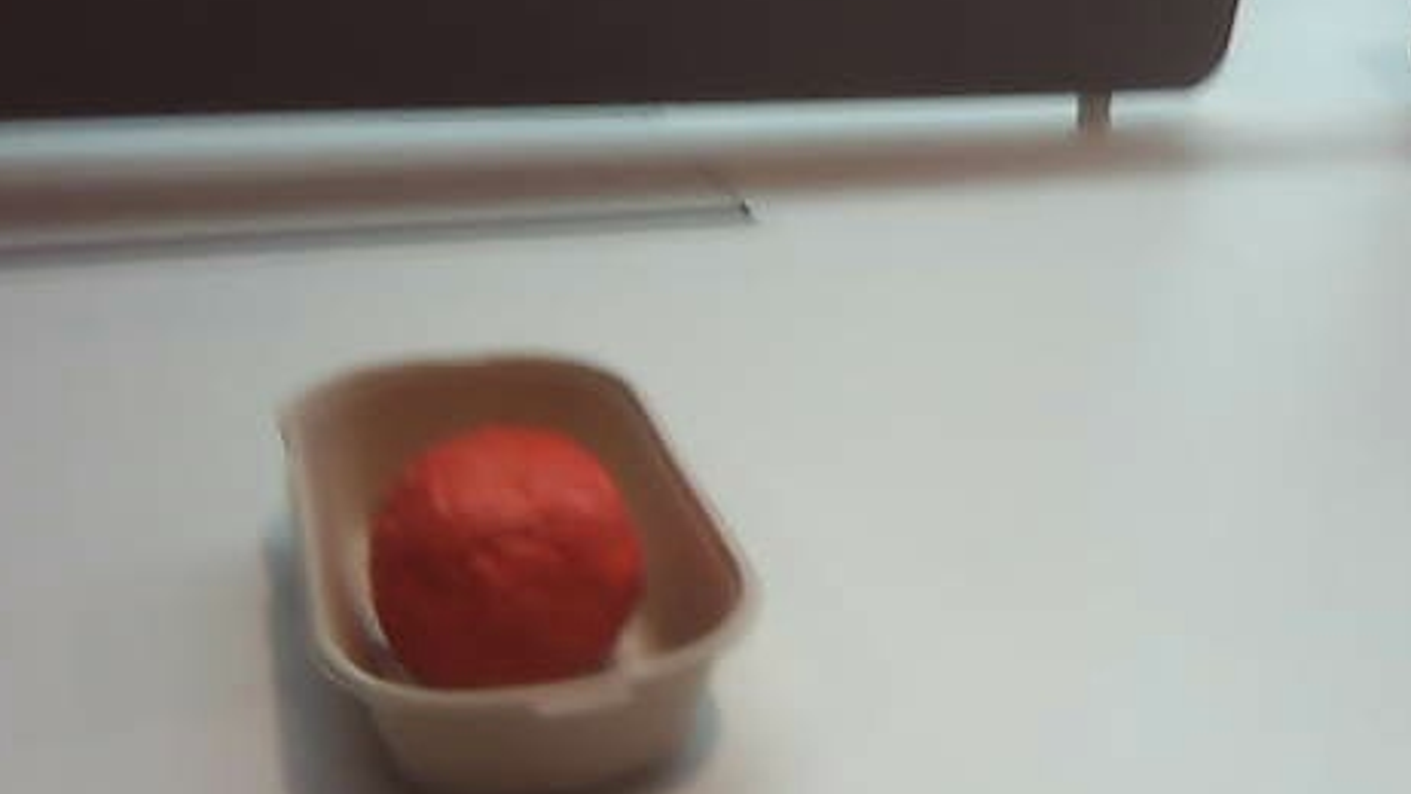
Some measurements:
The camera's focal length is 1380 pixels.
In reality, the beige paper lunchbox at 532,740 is 11.3 centimeters wide.
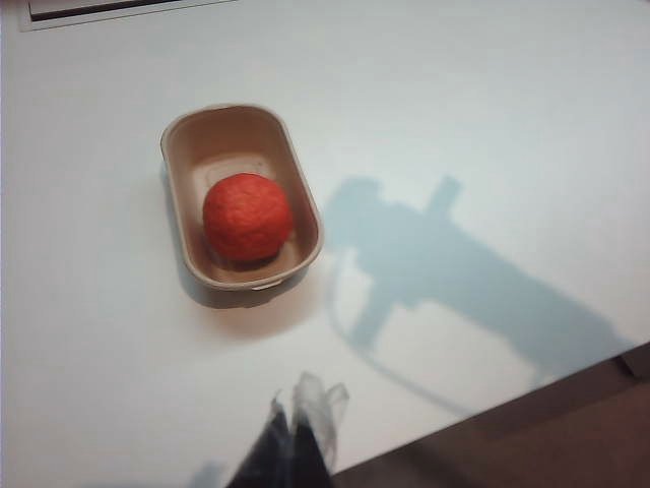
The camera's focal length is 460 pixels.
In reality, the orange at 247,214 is 7.2 centimeters wide.
